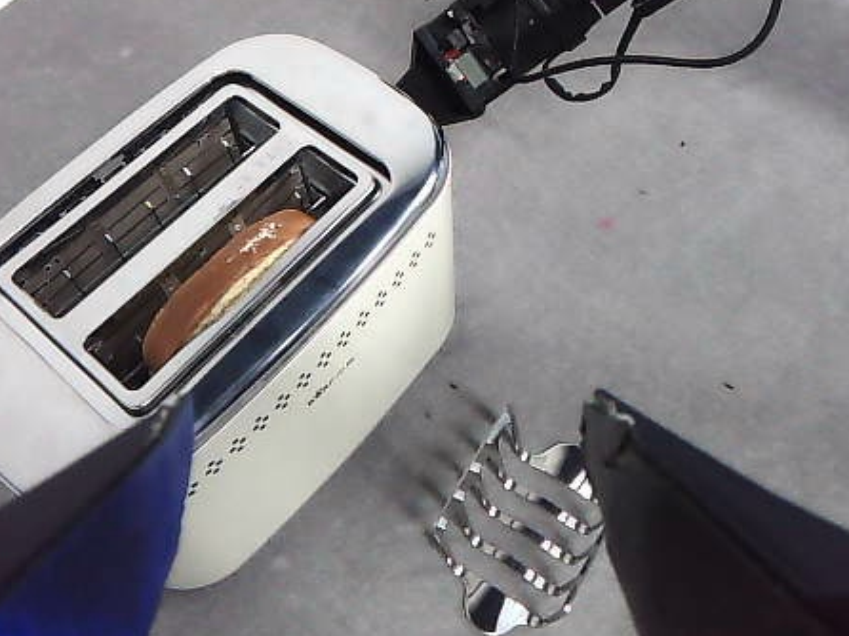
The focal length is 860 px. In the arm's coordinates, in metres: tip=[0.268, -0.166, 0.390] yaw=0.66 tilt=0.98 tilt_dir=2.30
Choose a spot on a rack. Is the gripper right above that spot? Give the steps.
Rack: pixel (514, 539)
Going straight down, the gripper lands: below the picture
Error right in the picture ≈ 0.026 m
Error up in the picture ≈ 0.092 m
Picture right, in the arm's axes = (cos(yaw), sin(yaw)) = (cos(0.66), sin(0.66)) = (0.790, 0.613)
Picture up, in the arm's axes = (-sin(yaw), cos(yaw)) = (-0.613, 0.790)
Move = error right · picture right + error up · picture up = 0.026 · (0.790, 0.613) + 0.092 · (-0.613, 0.790) = (-0.036, 0.089) m
Goal = tip + move = (0.268, -0.166) + (-0.036, 0.089) = (0.232, -0.077) m
Distance to move = √((-0.036)² + 0.089²) = 0.096 m
Lined up (within 0.02 m)? 0.096 ≥ 0.02, so no
